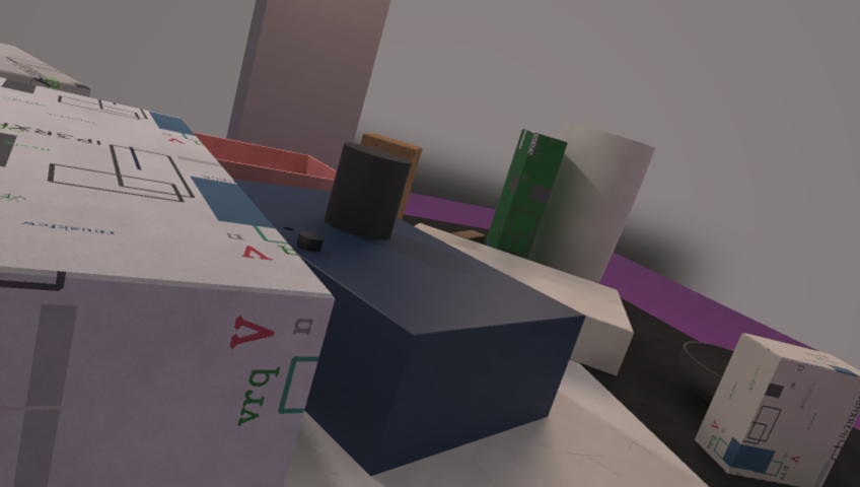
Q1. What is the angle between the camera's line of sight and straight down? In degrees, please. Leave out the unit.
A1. 77

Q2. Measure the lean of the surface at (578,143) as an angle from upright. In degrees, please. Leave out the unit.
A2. 0

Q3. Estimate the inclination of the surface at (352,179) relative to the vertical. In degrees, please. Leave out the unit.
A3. 0

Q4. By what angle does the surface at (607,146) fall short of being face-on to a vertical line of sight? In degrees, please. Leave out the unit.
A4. 90

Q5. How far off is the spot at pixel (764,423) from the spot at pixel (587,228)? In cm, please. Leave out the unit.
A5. 33.1

